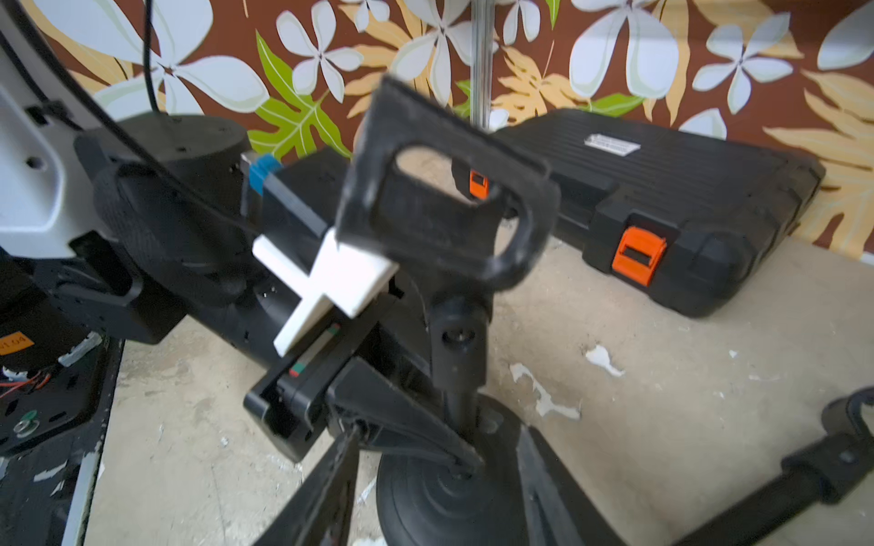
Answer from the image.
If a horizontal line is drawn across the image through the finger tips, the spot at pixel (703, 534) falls below it.
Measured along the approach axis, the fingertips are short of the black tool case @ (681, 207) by 22.6 cm.
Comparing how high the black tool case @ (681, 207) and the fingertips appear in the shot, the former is higher.
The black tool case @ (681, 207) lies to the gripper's right.
